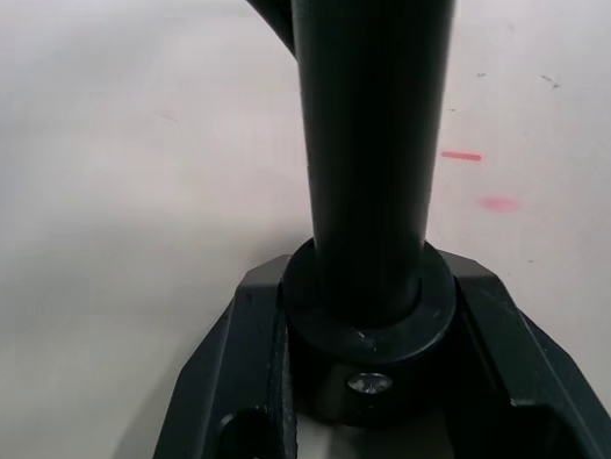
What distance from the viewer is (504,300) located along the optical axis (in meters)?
0.069

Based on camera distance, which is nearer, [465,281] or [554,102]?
[465,281]

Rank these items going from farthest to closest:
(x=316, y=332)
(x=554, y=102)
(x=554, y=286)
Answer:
(x=554, y=102) > (x=554, y=286) > (x=316, y=332)

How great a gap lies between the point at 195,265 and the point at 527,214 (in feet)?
0.278

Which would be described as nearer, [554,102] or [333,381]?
[333,381]

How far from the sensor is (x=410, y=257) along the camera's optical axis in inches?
2.49

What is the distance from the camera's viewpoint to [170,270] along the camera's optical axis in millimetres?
110

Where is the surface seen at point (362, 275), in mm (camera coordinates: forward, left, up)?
(63, -8, -6)

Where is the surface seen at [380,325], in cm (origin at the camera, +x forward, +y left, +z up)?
(6.8, -1.1, -1.4)

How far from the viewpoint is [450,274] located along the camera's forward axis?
72 mm

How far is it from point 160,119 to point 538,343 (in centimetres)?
12.2

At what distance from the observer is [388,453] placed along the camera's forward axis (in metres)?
0.083

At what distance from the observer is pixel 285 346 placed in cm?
6.6

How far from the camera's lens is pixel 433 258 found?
74mm

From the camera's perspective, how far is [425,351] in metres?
0.066

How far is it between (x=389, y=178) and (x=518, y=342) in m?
0.030

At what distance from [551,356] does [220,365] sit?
45 mm

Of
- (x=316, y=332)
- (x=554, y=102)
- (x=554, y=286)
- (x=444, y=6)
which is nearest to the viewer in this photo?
(x=444, y=6)

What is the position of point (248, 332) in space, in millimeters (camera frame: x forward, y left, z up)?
(65, 8, -15)

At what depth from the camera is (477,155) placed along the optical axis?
0.422ft

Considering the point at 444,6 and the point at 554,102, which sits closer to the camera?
the point at 444,6

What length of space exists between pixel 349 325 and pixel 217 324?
0.020 m
